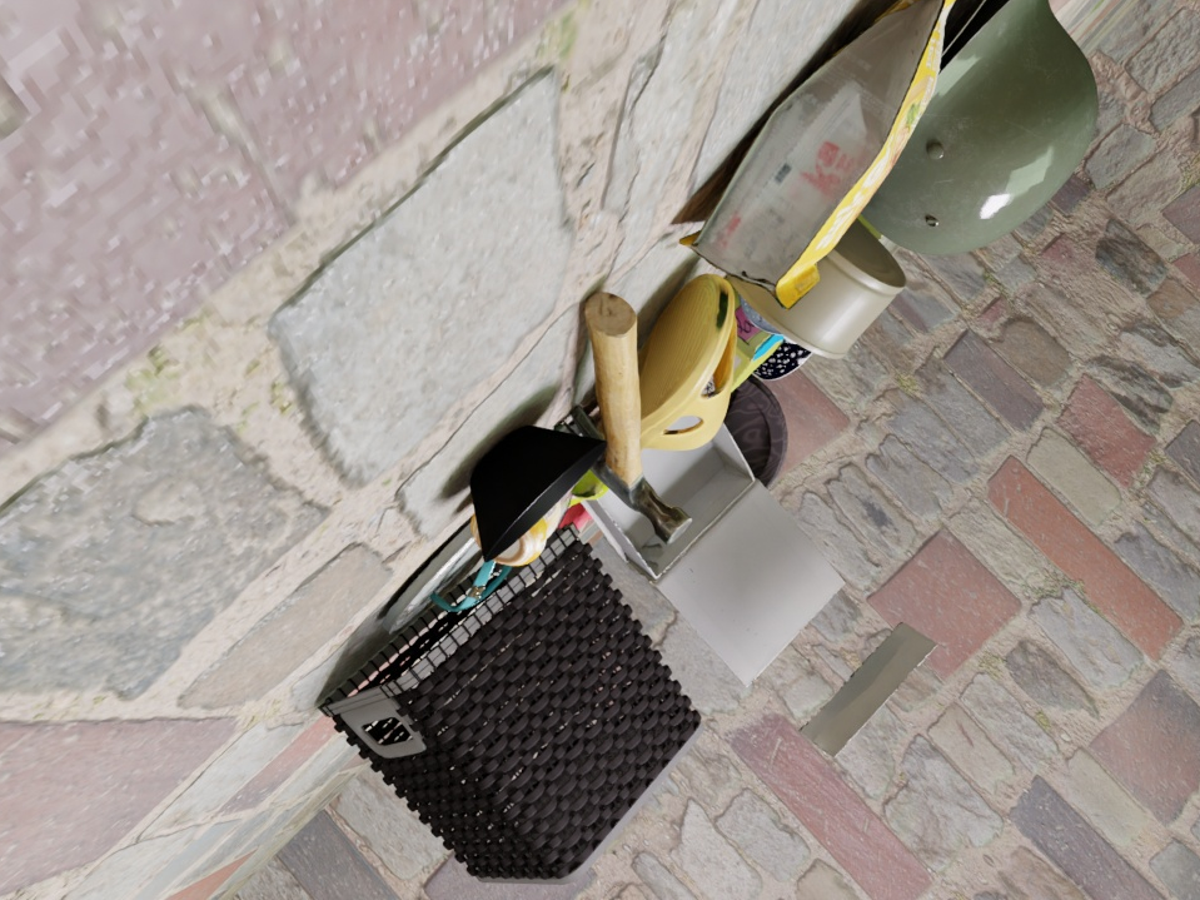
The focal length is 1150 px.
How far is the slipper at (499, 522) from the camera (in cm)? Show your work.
Opposite edges: (523, 426), (389, 631)
True size across the view: about 21.9 cm
Size in the image = sqrt((523 - 389)^2 + (631 - 426)^2) = 245 px
Distance from the camera = focal length * true size / size in the image = 1150 * 21.9 / 245 = 102.8 cm
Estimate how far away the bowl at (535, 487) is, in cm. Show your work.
Opposite edges: (483, 557), (600, 439)
True size across the view: about 12.1 cm
Size in the image = sqrt((600 - 483)^2 + (557 - 439)^2) = 166 px
Distance from the camera = focal length * true size / size in the image = 1150 * 12.1 / 166 = 83.8 cm
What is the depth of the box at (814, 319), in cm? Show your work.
Opposite edges: (735, 346), (904, 275)
True size across the view: about 17.9 cm
Size in the image = sqrt((904 - 735)^2 + (346 - 275)^2) = 183 px
Distance from the camera = focal length * true size / size in the image = 1150 * 17.9 / 183 = 112.5 cm
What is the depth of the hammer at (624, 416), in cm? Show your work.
Opposite edges: (597, 291), (664, 542)
True size across the view: about 18.7 cm
Size in the image = sqrt((664 - 597)^2 + (542 - 291)^2) = 260 px
Distance from the camera = focal length * true size / size in the image = 1150 * 18.7 / 260 = 82.7 cm
